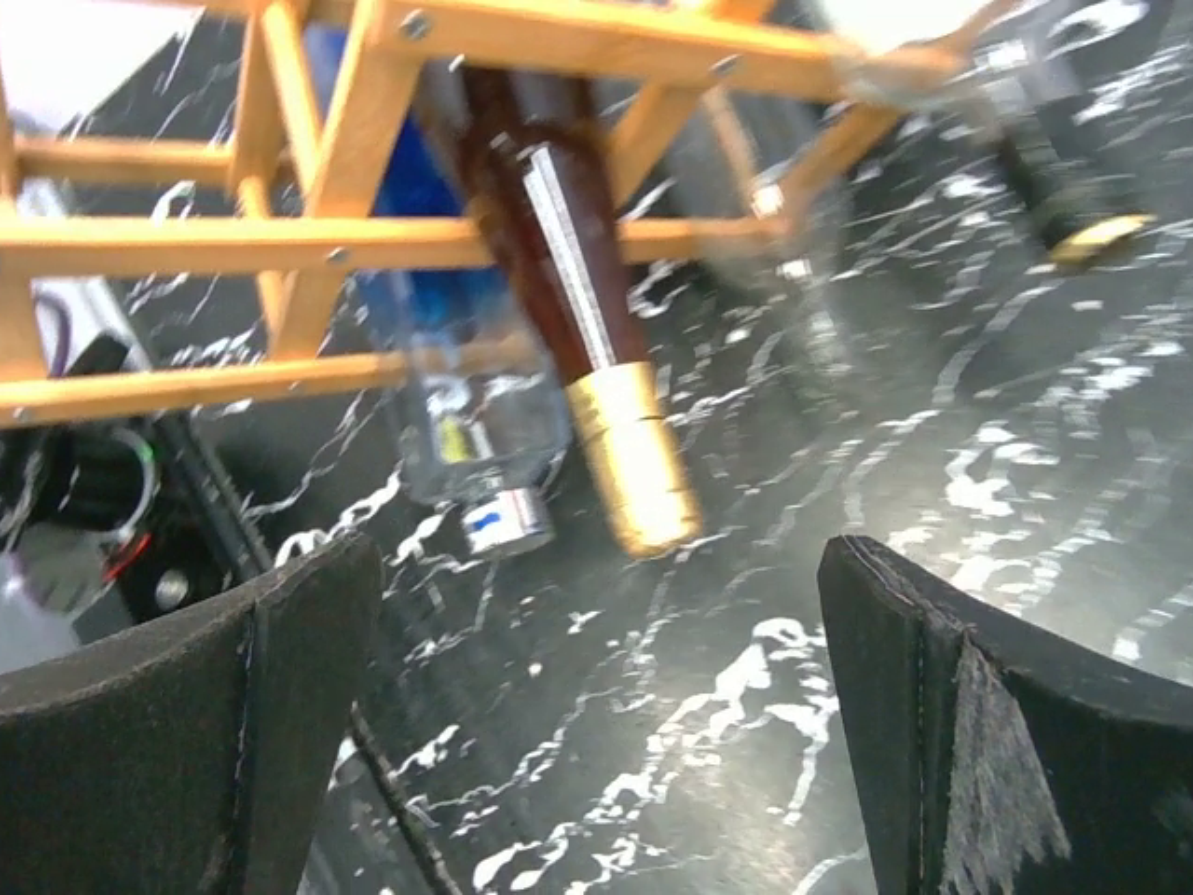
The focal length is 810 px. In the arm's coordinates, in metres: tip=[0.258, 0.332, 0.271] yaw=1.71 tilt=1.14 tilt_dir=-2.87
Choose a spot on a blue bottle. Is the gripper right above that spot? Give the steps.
Blue bottle: pixel (481, 420)
Where the gripper would land: (767, 616)
Offset right in the image ~ -0.108 m
Offset up in the image ~ 0.081 m
Image right, in the arm's axes = (cos(yaw), sin(yaw)) = (cos(1.71), sin(1.71)) = (-0.139, 0.990)
Image up, in the arm's axes = (-sin(yaw), cos(yaw)) = (-0.990, -0.139)
Move = offset right * image right + offset up * image up = -0.108 * (-0.139, 0.990) + 0.081 * (-0.990, -0.139) = (-0.065, -0.118) m
Goal = tip + move = (0.258, 0.332) + (-0.065, -0.118) = (0.193, 0.214) m
Length of the move = sqrt((-0.065)**2 + (-0.118)**2) = 0.135 m
Lined up (within 0.02 m)? 0.135 >= 0.02, so no
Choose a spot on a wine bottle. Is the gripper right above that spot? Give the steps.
Wine bottle: pixel (507, 122)
Where the gripper would land: (767, 616)
Offset right in the image ~ -0.062 m
Offset up in the image ~ 0.161 m
Image right, in the arm's axes = (cos(yaw), sin(yaw)) = (cos(1.71), sin(1.71)) = (-0.139, 0.990)
Image up, in the arm's axes = (-sin(yaw), cos(yaw)) = (-0.990, -0.139)
Move = offset right * image right + offset up * image up = -0.062 * (-0.139, 0.990) + 0.161 * (-0.990, -0.139) = (-0.151, -0.084) m
Goal = tip + move = (0.258, 0.332) + (-0.151, -0.084) = (0.107, 0.248) m
Length of the move = sqrt((-0.151)**2 + (-0.084)**2) = 0.173 m
Lined up (within 0.02 m)? 0.173 >= 0.02, so no
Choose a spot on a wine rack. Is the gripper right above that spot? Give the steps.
Wine rack: pixel (694, 51)
Where the gripper would land: (767, 616)
Offset right in the image ~ 0.006 m, after correcting for the viewing angle (in raw pixels, the point is left of the landing spot)
Offset up in the image ~ 0.167 m
Image right, in the arm's axes = (cos(yaw), sin(yaw)) = (cos(1.71), sin(1.71)) = (-0.139, 0.990)
Image up, in the arm's axes = (-sin(yaw), cos(yaw)) = (-0.990, -0.139)
Move = offset right * image right + offset up * image up = 0.006 * (-0.139, 0.990) + 0.167 * (-0.990, -0.139) = (-0.166, -0.017) m
Goal = tip + move = (0.258, 0.332) + (-0.166, -0.017) = (0.092, 0.315) m
Length of the move = sqrt((-0.166)**2 + (-0.017)**2) = 0.167 m
Lined up (within 0.02 m)? 0.167 >= 0.02, so no
